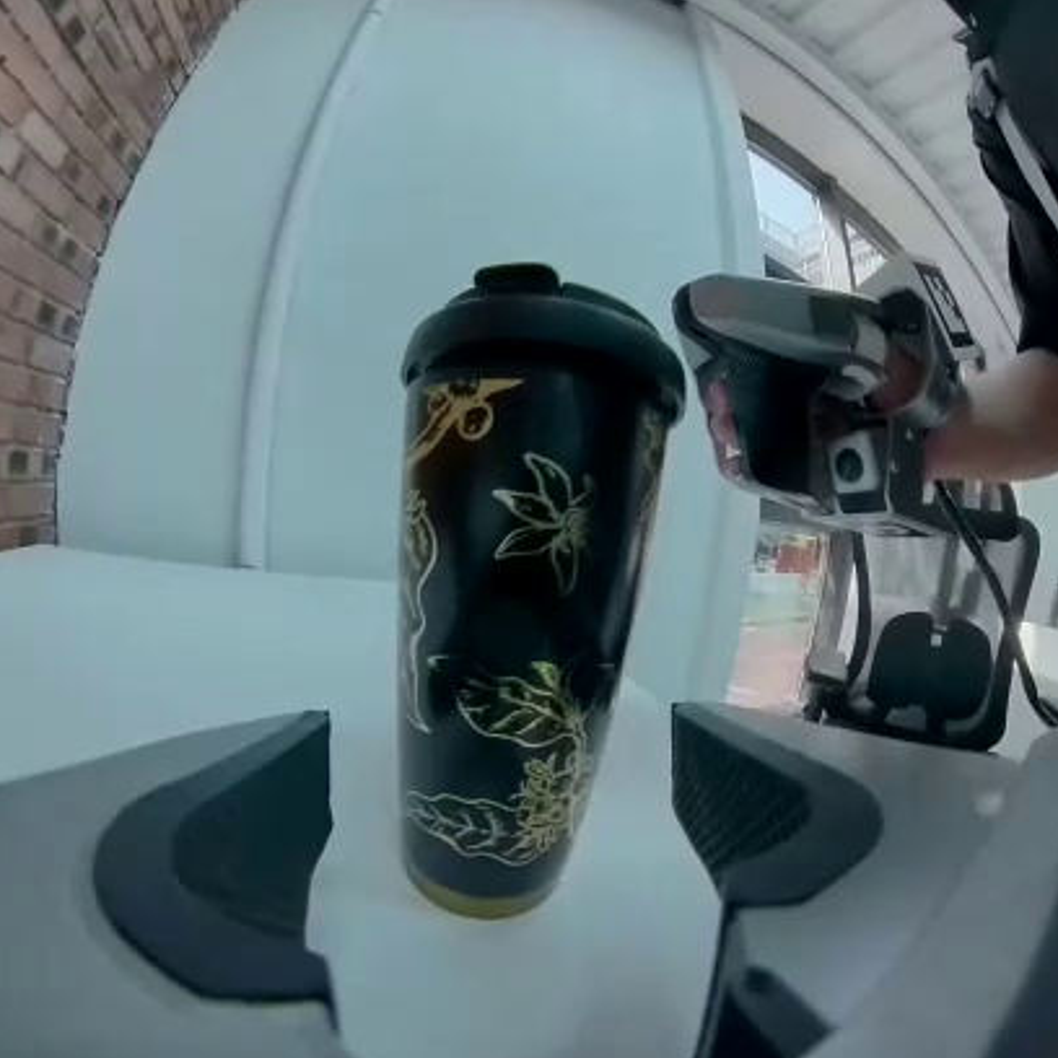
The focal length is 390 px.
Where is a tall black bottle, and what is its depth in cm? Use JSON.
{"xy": [530, 623], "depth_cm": 9.6}
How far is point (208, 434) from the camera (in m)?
0.54
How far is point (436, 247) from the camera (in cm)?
58.9
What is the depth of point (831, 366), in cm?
14.1
